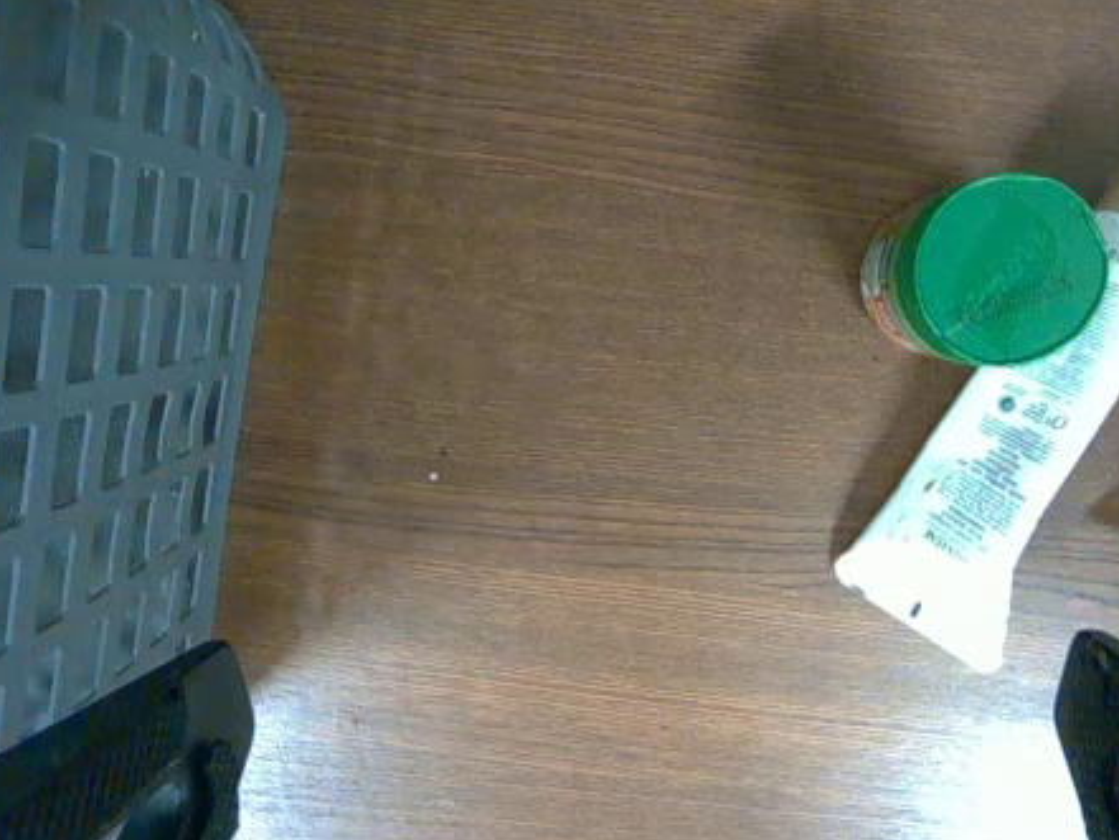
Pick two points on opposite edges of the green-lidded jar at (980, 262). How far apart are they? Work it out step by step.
Real size ≈ 6.1 cm
Edge pixels: (957, 190), (1013, 361)
Apparent size = √((1013 - 957)² + (361 - 190)²) = 180 px
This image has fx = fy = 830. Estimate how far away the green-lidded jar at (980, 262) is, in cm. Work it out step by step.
Distance from the camera = focal length · real size / apparent size = 830 · 6.1 / 180 = 28.1 cm
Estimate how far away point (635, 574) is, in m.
0.376
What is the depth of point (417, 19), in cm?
35.2
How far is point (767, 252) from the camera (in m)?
0.360
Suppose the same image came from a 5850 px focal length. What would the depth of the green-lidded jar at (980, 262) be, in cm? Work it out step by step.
Distance from the camera = focal length · real size / apparent size = 5850 · 6.1 / 180 = 198.2 cm
